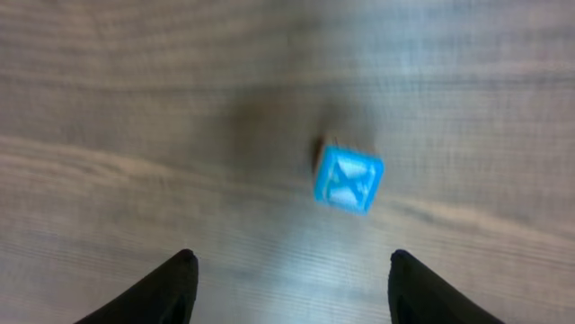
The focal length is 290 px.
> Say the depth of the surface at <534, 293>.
~18.7 centimetres
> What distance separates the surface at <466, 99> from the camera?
~15.8 centimetres
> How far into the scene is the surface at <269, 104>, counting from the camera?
~17.0 centimetres
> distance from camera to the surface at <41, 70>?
~17.8 centimetres
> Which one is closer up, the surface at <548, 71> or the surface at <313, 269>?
The surface at <548, 71>
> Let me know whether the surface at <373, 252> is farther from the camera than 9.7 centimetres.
Yep
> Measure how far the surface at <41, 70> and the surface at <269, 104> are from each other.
~14.3 centimetres
